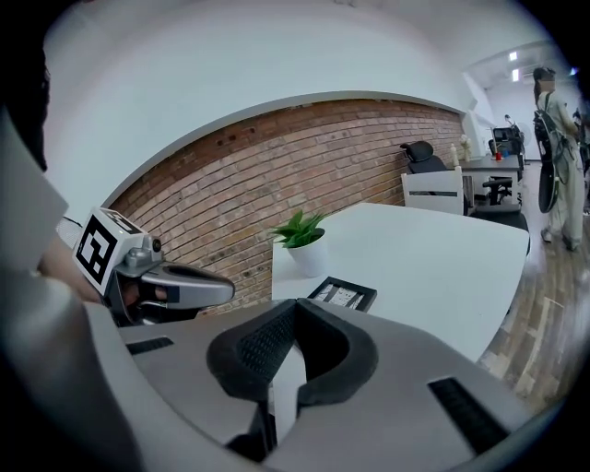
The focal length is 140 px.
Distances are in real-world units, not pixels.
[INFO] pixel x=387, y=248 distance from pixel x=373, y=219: 23.3 cm.
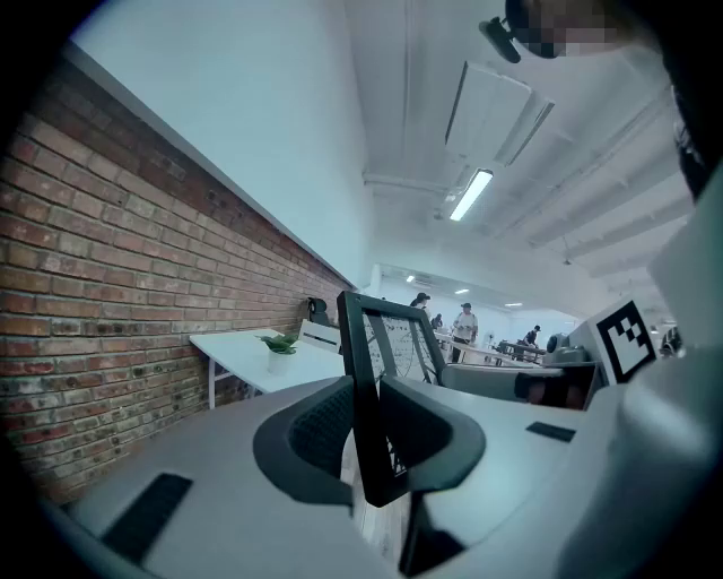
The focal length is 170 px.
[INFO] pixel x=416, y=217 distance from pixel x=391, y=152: 160.0 cm.
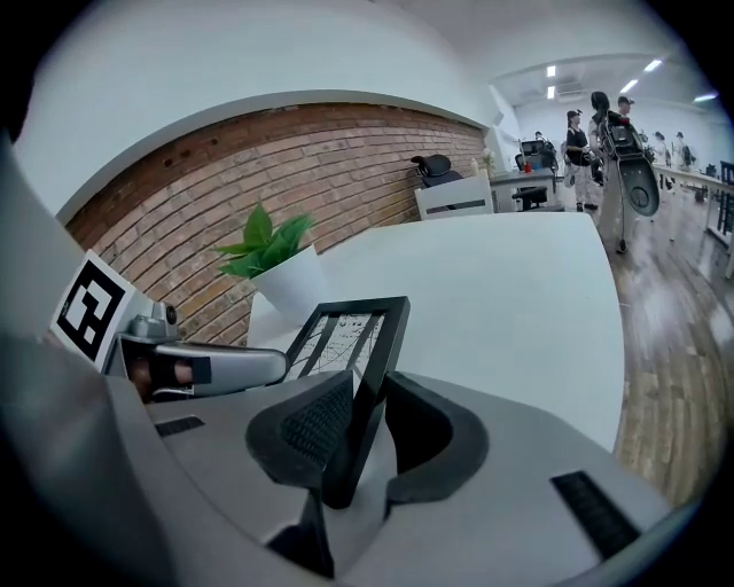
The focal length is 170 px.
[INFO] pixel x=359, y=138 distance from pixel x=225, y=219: 76.7 cm.
